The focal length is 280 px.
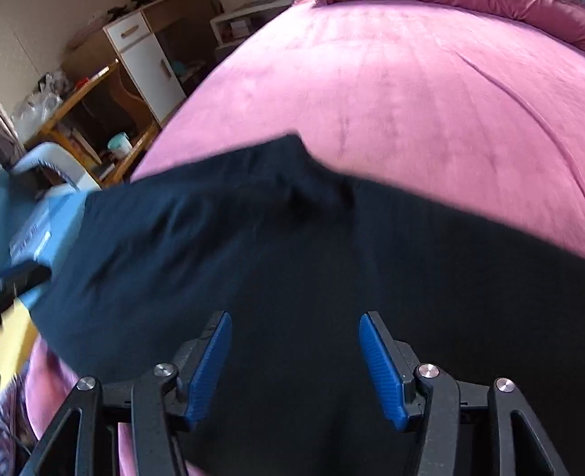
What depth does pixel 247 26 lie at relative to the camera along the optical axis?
1.155 m

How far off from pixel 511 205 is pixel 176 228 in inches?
10.53

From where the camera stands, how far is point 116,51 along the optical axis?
30.72 inches

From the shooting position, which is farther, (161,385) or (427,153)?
(427,153)

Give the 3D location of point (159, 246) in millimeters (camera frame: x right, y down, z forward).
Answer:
(-107, 7, 206)

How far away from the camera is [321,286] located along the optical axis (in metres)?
0.165

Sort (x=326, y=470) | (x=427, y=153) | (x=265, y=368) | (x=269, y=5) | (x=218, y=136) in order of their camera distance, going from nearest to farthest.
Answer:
(x=326, y=470) → (x=265, y=368) → (x=427, y=153) → (x=218, y=136) → (x=269, y=5)

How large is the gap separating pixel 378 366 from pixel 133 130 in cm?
131.8

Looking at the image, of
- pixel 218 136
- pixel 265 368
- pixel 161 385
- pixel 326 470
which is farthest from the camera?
pixel 218 136

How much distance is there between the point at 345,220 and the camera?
0.187 metres

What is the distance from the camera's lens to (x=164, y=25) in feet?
3.698

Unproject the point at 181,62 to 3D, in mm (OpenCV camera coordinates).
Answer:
(-755, -1200, 1513)

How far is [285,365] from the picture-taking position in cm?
14.3

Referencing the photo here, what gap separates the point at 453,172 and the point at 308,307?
158mm

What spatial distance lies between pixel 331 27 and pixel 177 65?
1.299 meters

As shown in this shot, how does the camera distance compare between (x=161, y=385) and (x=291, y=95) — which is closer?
(x=161, y=385)

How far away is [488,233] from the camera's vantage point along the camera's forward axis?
158 millimetres

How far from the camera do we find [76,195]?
0.560m

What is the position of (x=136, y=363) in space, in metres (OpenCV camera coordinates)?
(-0.109, 0.086, 0.157)

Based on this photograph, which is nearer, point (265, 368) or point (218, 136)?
point (265, 368)

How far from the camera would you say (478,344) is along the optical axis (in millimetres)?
122

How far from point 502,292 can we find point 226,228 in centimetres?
19.4

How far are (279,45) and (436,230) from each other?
0.498m
